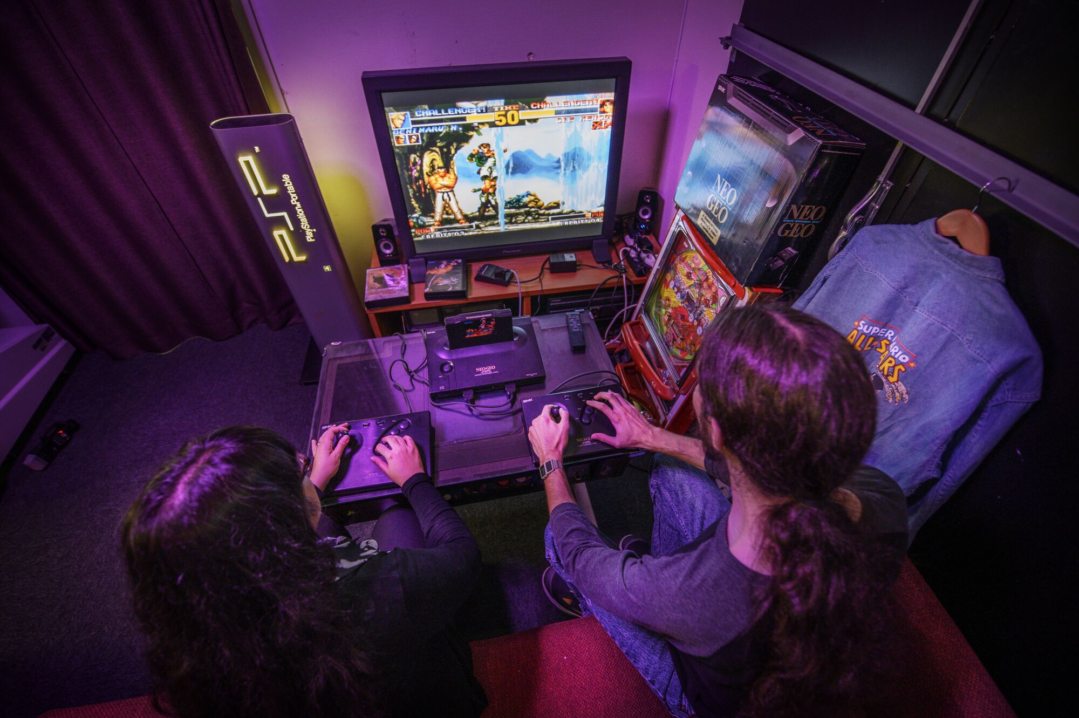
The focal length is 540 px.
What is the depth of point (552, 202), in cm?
173.5
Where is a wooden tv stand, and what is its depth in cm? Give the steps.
Position in the image: (496, 292)
Endpoints: (364, 309), (645, 277)
Size in the image = sqrt((645 - 364)**2 + (309 - 277)**2) = 283 px
Real size ~ 94.8 cm
Depth = focal length * real size / size in the image = 540 * 94.8 / 283 = 180.9 cm
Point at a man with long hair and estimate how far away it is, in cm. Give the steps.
Position in the image: (749, 548)
Endpoints: (716, 713), (778, 305)
Size in the image = sqrt((778 - 716)**2 + (713 - 305)**2) = 413 px
Real size ~ 62.1 cm
Depth = focal length * real size / size in the image = 540 * 62.1 / 413 = 81.2 cm
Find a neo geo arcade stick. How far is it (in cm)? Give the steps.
Position in the image: (366, 444)
Endpoints: (323, 492), (429, 414)
Size in the image = sqrt((429 - 323)**2 + (492 - 414)**2) = 132 px
Real size ~ 28.3 cm
Depth = focal length * real size / size in the image = 540 * 28.3 / 132 = 115.8 cm
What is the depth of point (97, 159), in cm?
169.3
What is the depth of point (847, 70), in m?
1.048
